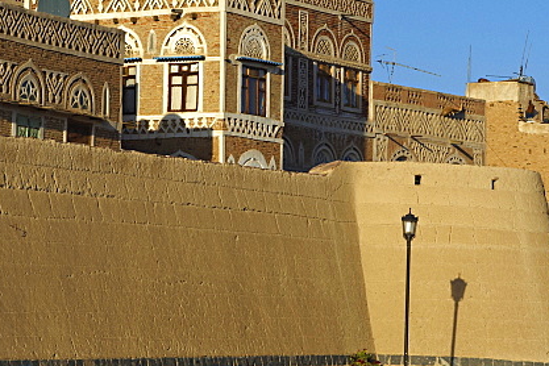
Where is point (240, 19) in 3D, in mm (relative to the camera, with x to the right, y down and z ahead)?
(-1017, -4875, 53515)

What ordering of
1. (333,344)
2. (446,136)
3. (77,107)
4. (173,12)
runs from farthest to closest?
(446,136), (173,12), (77,107), (333,344)

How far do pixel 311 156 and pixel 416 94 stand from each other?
9442 millimetres

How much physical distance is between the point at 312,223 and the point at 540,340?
459cm

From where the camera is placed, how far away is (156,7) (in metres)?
54.2

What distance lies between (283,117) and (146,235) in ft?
97.2

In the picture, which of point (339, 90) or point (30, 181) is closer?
point (30, 181)

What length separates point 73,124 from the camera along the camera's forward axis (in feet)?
146

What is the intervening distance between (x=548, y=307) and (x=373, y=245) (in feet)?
10.9

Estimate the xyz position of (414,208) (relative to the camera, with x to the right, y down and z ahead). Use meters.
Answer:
(2.53, 0.46, 32.81)

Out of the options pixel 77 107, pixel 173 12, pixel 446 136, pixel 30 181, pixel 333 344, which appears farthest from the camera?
pixel 446 136

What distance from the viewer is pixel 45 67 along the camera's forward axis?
43.5 meters

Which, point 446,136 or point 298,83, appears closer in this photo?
point 298,83

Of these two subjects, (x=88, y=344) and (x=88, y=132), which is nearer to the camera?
(x=88, y=344)

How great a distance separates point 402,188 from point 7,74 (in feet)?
42.4

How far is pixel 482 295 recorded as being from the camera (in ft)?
107

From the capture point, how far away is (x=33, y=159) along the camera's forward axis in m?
25.4

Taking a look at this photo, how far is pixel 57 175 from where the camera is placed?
25.7 m

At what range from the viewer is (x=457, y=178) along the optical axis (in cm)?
3287

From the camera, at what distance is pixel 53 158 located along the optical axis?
84.5 feet

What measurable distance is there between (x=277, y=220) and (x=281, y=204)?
319mm

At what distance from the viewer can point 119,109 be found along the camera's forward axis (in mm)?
45750

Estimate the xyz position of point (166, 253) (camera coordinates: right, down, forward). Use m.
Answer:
(-1.66, 1.08, 27.72)
